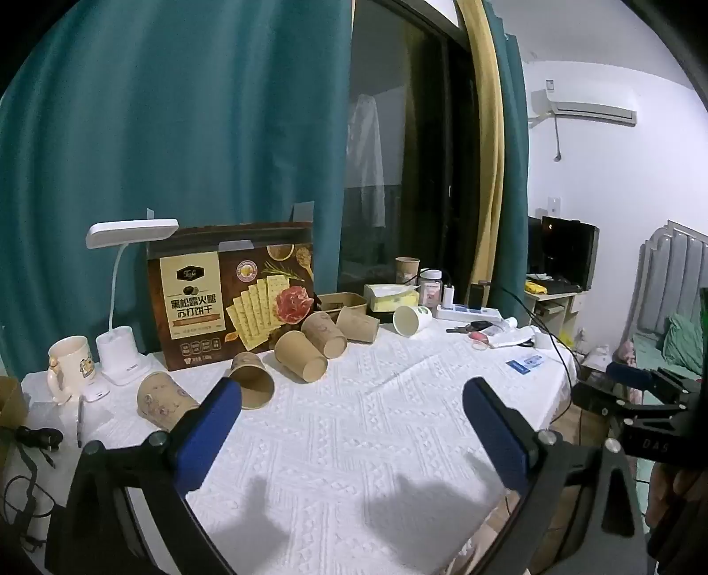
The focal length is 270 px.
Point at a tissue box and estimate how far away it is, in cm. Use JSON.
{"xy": [390, 297], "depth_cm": 68.7}
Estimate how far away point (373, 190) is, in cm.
152.3
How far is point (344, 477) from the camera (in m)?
0.266
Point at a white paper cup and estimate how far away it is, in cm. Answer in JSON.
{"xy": [412, 320], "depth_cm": 62.9}
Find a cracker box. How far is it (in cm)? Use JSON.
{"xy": [235, 292], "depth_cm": 48.3}
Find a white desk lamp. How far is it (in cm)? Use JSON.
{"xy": [118, 351], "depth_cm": 38.1}
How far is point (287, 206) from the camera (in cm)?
62.1
